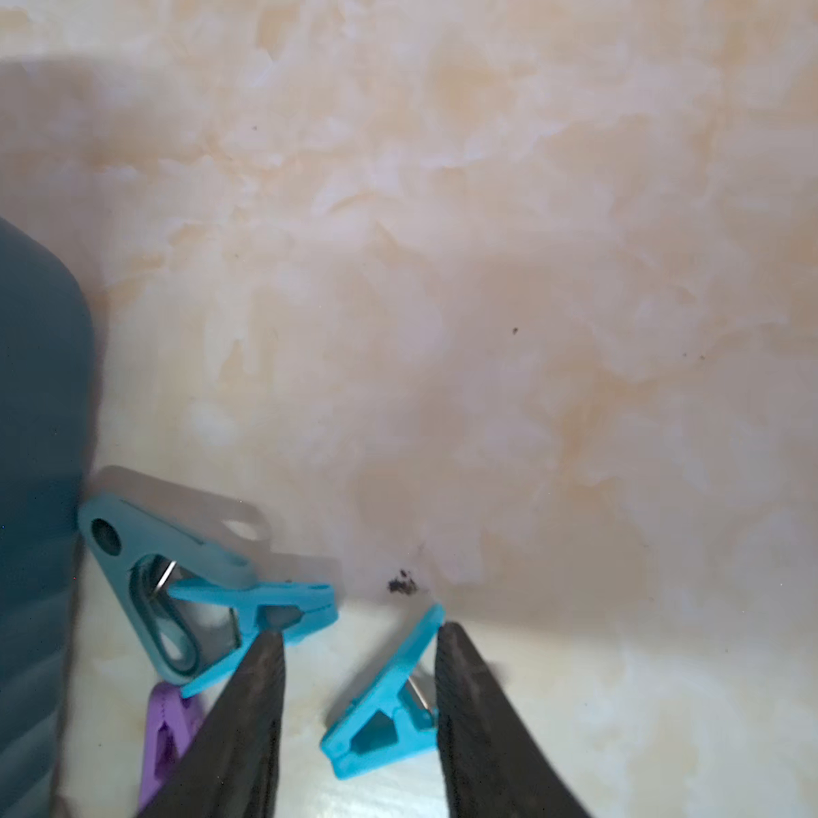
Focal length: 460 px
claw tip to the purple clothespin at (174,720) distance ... 7 cm
